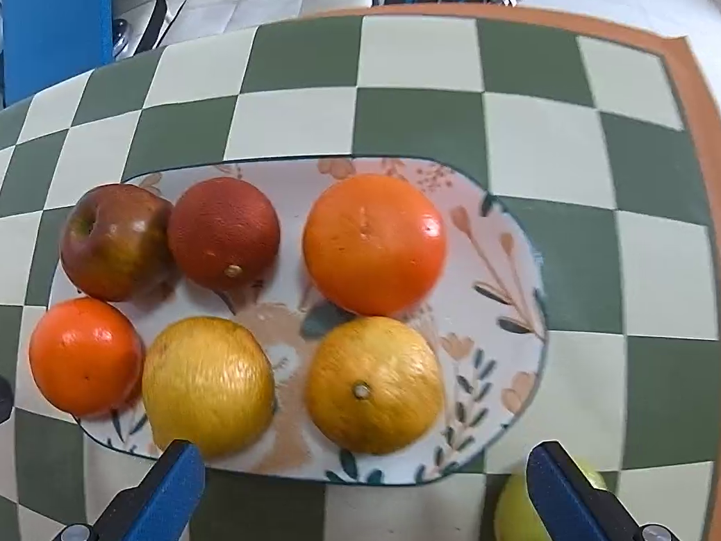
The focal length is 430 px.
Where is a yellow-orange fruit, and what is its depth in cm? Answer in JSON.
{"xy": [374, 387], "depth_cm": 14.9}
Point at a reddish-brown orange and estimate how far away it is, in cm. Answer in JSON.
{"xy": [225, 234], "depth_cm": 17.3}
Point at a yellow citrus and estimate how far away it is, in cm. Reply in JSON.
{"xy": [208, 387], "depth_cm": 16.5}
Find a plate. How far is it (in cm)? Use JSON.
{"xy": [513, 272], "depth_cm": 19.2}
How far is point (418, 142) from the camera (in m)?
0.229
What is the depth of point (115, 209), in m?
0.173
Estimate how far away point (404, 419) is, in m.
0.155
